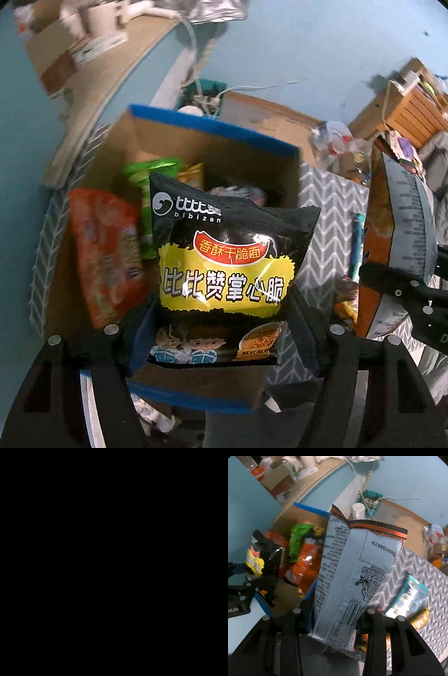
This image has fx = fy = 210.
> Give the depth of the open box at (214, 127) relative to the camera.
~9.1 inches.
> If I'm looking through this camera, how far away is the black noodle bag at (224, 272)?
~3.5 inches.
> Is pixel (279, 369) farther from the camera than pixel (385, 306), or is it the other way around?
Pixel (279, 369).
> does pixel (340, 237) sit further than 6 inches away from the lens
Yes.
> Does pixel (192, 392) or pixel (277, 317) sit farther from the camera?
Pixel (192, 392).
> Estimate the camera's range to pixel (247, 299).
~3.5 inches.
